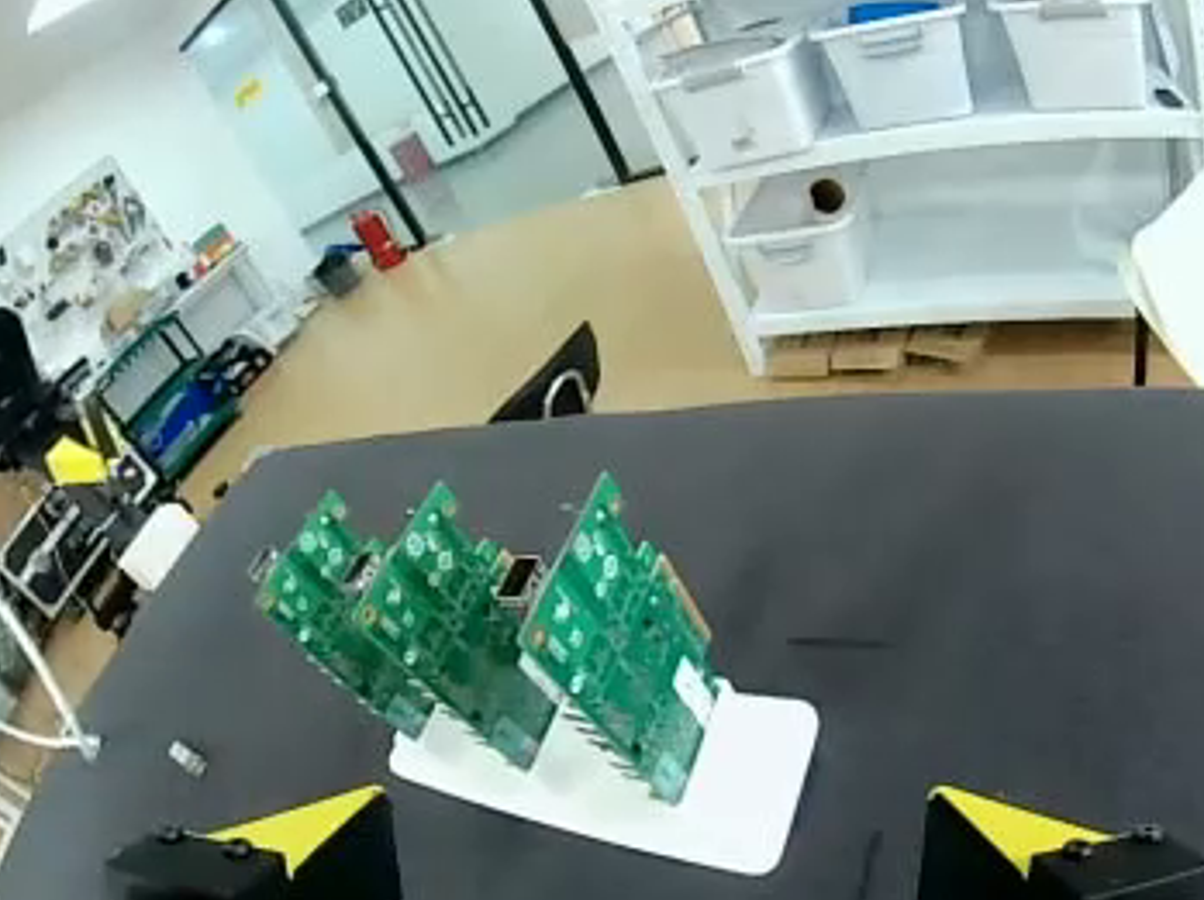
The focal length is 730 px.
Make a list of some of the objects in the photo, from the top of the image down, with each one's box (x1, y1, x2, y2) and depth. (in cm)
white plastic bin: [811, 0, 973, 131], 107.4 cm
white plastic bin: [652, 34, 825, 169], 119.4 cm
white metal shelf: [690, 83, 1204, 186], 107.7 cm
white plastic bin: [724, 176, 866, 314], 150.8 cm
white metal shelf: [749, 207, 1132, 338], 146.3 cm
black chair: [490, 324, 600, 424], 106.7 cm
green circuit board: [524, 472, 718, 803], 22.9 cm
green circuit board: [352, 483, 555, 769], 26.5 cm
green circuit board: [259, 493, 435, 734], 28.6 cm
white plastic stand: [390, 686, 821, 876], 28.4 cm

